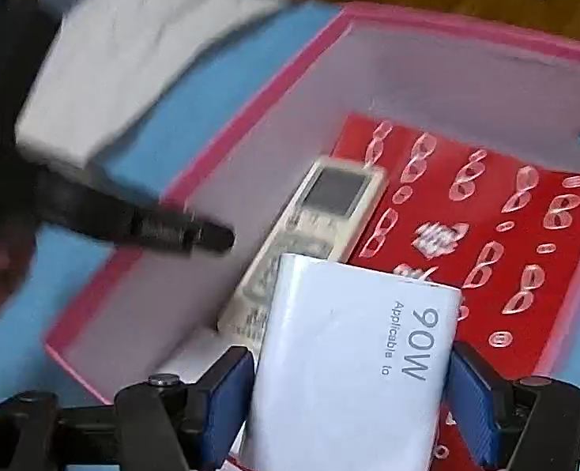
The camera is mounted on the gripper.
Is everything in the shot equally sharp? No, the photo is rather soft overall, and the dark shape on the left is especially blurry.
Give me the range from the camera to the point at (312, 332). Tell me briefly. The depth of the point at (312, 332) is 0.127 m.
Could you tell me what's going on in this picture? A dark gripper holds a white block marked 90W above an open, pink-rimmed box containing a beige device with a grey screen and something red with a white pattern.
Is it the case that the point at (381, 401) is closer to the camera than the point at (357, 139)? Return a boolean. true
Estimate how far from the lens the point at (514, 230) is. Use a full sentence. The distance between the camera and the point at (514, 230) comes out to 0.334 m.
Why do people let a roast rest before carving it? Resting helps the meat hold on to its juices when it is cut.
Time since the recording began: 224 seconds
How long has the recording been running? 224 seconds
What's the distance from my viewpoint to the pink box at (499, 85)? Use a full sentence. Measured from the camera, the pink box at (499, 85) is 0.344 m away.
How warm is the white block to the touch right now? I can't tell its temperature from a photo.
